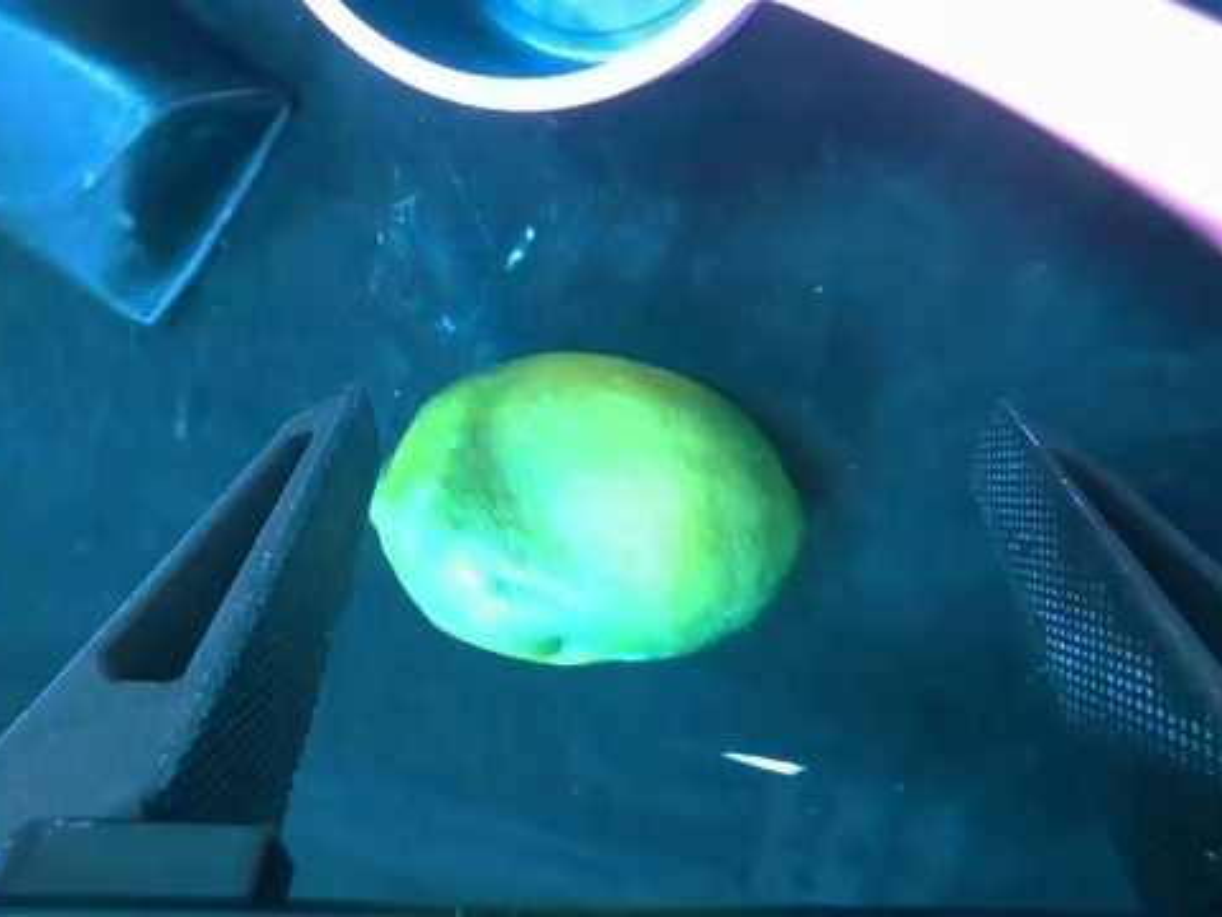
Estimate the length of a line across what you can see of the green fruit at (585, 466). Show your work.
Physical size: about 5.7 cm
Opposite edges: (585, 355), (585, 663)
Size in pixels = 663 - 355 = 308 px
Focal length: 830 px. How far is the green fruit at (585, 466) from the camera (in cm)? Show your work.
Depth = focal length * physical size / size in pixels = 830 * 5.7 / 308 = 15.4 cm
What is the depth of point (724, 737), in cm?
22.3
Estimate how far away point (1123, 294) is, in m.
0.160
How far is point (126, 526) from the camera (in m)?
0.233
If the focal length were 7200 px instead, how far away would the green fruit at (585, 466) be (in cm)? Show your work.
Depth = focal length * physical size / size in pixels = 7200 * 5.7 / 308 = 133.2 cm
